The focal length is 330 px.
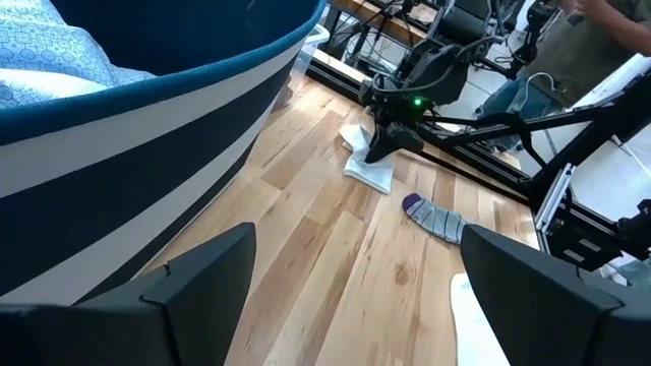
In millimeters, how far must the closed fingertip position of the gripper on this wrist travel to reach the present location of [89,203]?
116

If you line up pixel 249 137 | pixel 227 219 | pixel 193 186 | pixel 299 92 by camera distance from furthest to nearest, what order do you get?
1. pixel 299 92
2. pixel 227 219
3. pixel 249 137
4. pixel 193 186

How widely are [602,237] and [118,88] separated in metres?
0.966

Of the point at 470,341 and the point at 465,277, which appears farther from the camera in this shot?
the point at 465,277

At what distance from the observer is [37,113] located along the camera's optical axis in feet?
0.293

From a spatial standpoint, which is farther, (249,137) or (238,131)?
(249,137)

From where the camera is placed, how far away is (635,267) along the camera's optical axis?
7.178 ft

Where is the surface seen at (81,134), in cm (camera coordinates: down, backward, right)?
(-1.7, -10.6, -8.0)

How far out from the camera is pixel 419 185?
25.01 inches

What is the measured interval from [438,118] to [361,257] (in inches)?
16.92

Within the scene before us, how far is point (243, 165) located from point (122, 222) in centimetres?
27.3

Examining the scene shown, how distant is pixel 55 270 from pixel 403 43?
6.266 feet

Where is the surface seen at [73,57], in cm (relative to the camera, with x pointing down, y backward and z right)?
(-9.5, -24.0, -18.7)

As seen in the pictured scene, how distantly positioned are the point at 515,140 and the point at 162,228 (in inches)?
28.78

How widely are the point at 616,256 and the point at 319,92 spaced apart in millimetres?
790

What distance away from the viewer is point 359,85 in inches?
32.56

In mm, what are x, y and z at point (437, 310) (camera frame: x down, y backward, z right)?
(164, -431, 145)

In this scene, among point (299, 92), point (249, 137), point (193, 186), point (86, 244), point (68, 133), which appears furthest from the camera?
point (299, 92)

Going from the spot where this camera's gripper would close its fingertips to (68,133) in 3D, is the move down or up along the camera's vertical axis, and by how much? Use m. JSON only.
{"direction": "up", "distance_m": 0.035}

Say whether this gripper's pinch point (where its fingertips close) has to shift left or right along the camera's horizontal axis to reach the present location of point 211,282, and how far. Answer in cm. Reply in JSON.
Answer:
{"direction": "left", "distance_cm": 3.7}

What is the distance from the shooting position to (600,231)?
0.746 metres

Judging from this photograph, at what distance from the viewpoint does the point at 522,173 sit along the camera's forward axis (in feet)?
2.592

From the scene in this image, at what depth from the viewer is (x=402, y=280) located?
0.447 meters

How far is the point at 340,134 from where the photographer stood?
2.159ft

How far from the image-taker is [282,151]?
547mm

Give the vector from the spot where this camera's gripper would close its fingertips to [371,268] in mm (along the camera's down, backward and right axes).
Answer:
(92, -331, 49)
